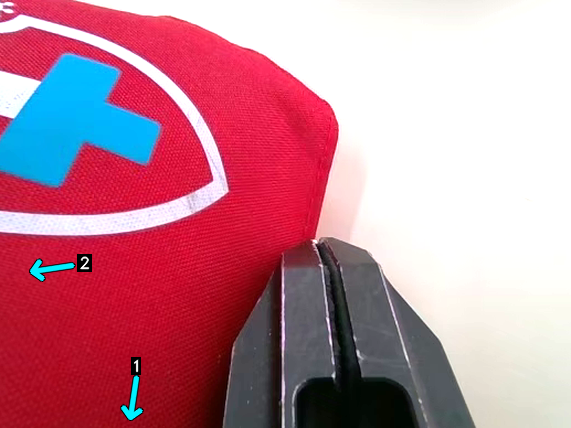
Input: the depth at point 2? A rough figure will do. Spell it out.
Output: Seven centimetres
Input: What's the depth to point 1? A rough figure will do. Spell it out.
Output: Seven centimetres
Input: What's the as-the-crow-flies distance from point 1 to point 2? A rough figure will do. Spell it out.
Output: Three centimetres
